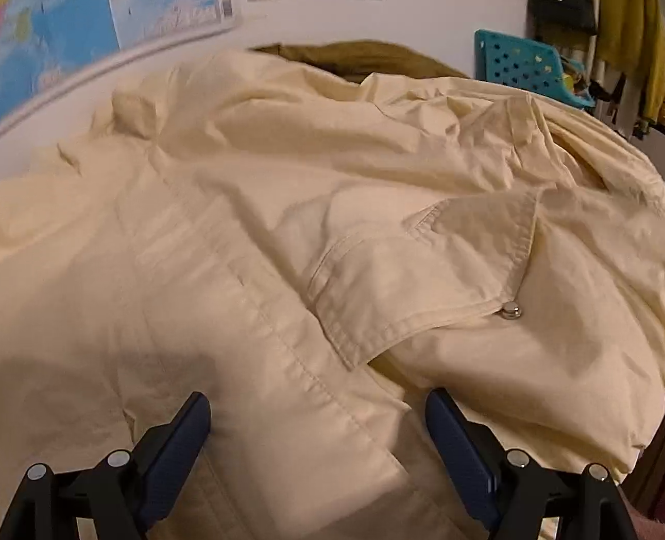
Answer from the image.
> I want to know how far the surface at (158, 154) is from the camera. (Unit: centimeters)
27.8 centimeters
> From the camera, how far is the surface at (320, 305), in centimeters?
14.2 centimeters
> Pick the farther one: the metal snap seen at (512, 311) or the pale yellow shirt seen at (262, 224).
the pale yellow shirt
> Can you tell how far the olive garment seen at (356, 57) is from the camera, in centimeters?
31.1 centimeters
> Is the distance from the camera to the surface at (420, 538) greater than the distance to the surface at (207, 176)?
no
> How far into the scene is the surface at (327, 90), counting from the camera, in centimeters?
24.6 centimeters
> Compare the depth of the surface at (185, 203) and the surface at (188, 384); which is closer to the camera?
the surface at (188, 384)
> How far off is the olive garment seen at (356, 57) from the pale yellow shirt seen at (262, 224), in centimeters?
26.8 centimeters
